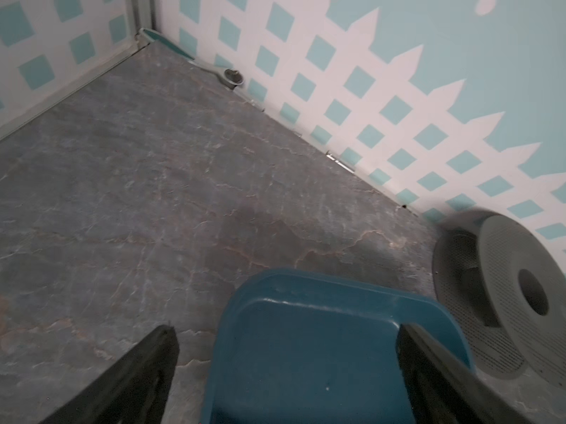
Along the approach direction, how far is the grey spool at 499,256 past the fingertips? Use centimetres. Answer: Around 18 cm to go.
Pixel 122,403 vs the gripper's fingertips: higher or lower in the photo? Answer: In the photo, pixel 122,403 appears lower than the gripper's fingertips.
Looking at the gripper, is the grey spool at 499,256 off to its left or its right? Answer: For the grey spool at 499,256, it's right.
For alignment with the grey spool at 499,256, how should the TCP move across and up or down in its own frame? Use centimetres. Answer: The gripper should go 28 cm to the right and 11 cm down.
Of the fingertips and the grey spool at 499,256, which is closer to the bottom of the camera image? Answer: The fingertips are nearer the bottom of the camera image than the grey spool at 499,256.
